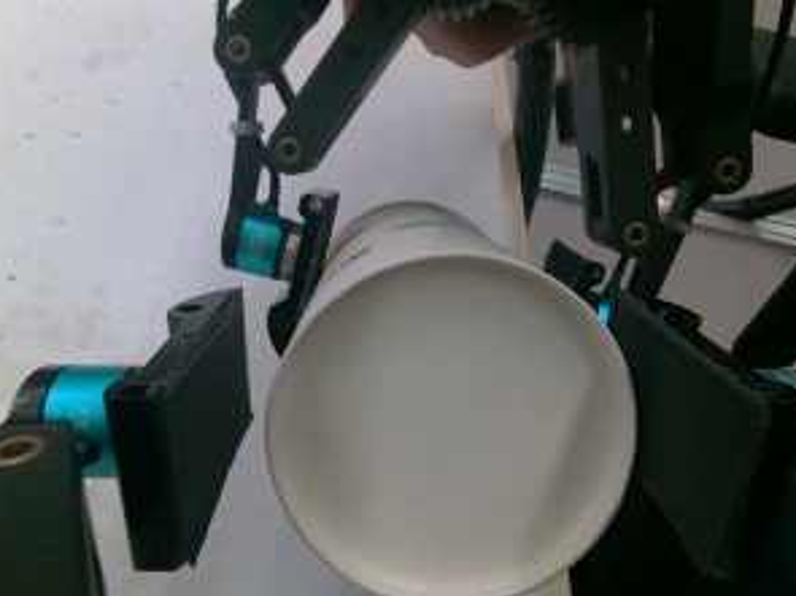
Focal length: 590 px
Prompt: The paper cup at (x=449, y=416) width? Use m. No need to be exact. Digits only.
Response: 0.05

